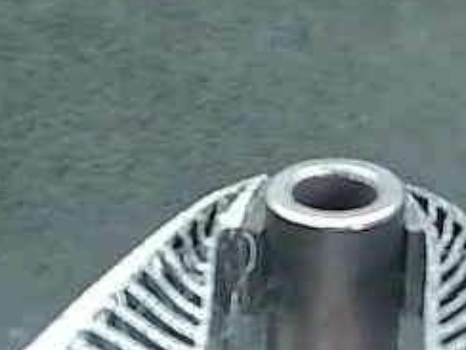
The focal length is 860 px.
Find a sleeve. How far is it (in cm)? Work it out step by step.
Position in the image: (331, 303)
Endpoints: (258, 298), (399, 310)
Apparent size = sqrt((399 - 258)^2 + (310 - 298)^2) = 142 px
Real size ≈ 2.0 cm
Depth = focal length * real size / apparent size = 860 * 2.0 / 142 = 12.1 cm
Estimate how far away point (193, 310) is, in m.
0.10
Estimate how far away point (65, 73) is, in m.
0.31
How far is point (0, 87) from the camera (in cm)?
30.2
